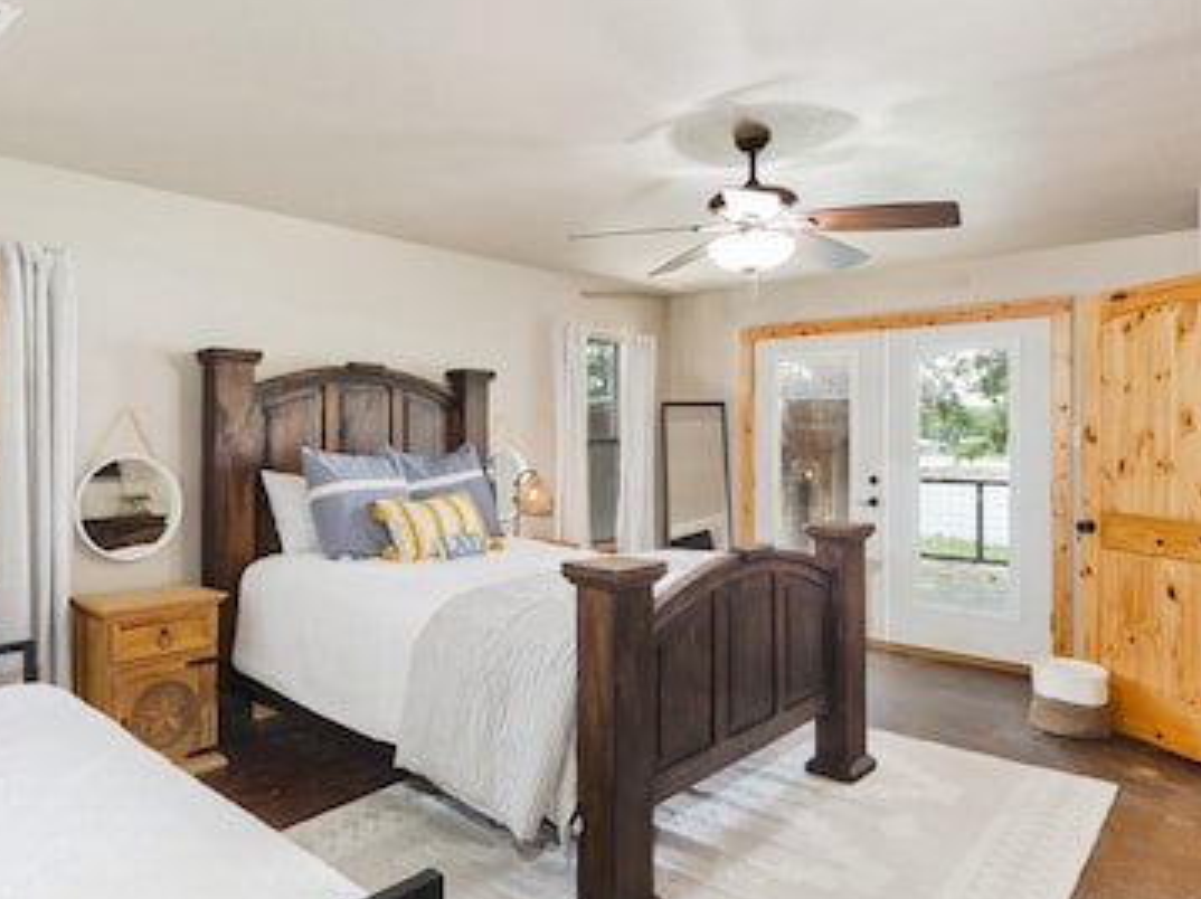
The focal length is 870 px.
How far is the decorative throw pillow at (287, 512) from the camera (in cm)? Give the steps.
Endpoints: (280, 471), (299, 555)
True span ≈ 39.7 cm
Span in pixels = √((299 - 280)² + (555 - 471)²) = 86 px
Distance = focal length · true span / span in pixels = 870 · 39.7 / 86 = 401.6 cm
